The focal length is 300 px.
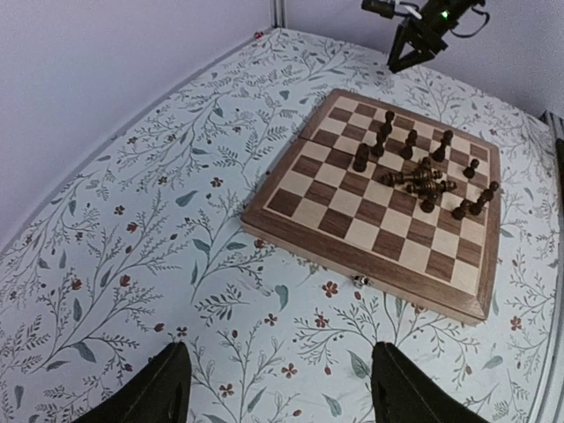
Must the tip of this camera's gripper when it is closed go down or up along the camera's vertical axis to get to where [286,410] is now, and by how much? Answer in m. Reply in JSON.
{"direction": "down", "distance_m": 0.133}

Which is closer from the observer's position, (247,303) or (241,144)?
(247,303)

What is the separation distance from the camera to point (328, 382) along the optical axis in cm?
24.5

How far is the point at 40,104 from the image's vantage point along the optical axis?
345 mm

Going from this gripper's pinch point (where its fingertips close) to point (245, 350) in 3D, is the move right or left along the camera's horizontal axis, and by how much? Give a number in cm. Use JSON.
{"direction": "left", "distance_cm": 3.3}

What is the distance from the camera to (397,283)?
0.271 metres

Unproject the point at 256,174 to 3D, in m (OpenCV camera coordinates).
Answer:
(-0.031, -0.043, 0.394)

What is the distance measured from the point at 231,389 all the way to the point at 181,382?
0.196 metres

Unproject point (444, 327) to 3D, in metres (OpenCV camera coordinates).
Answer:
(0.171, 0.124, 0.263)

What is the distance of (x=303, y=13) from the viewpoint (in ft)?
2.258

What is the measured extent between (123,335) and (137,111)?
0.421 m

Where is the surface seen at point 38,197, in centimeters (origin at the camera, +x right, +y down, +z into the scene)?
(-41.3, -1.6, 40.1)

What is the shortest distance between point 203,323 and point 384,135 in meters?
0.303

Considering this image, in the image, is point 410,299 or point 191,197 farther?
point 191,197

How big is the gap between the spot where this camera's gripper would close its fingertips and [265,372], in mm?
191

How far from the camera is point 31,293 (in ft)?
0.989

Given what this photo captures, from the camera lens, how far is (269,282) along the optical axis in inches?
12.11

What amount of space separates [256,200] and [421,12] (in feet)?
1.291

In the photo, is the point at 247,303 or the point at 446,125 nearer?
the point at 247,303

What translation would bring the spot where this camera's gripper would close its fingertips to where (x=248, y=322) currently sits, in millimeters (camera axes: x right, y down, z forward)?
(-31, 62, 190)

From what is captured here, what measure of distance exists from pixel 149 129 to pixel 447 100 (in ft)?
1.789

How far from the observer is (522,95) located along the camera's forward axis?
1.629 ft

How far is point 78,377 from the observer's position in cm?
24.3

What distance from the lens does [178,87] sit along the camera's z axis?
21.69 inches

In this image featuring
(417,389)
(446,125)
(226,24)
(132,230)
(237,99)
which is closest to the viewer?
(417,389)

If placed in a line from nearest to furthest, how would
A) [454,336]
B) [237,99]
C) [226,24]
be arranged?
[454,336], [237,99], [226,24]

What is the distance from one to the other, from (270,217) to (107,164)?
0.981 ft
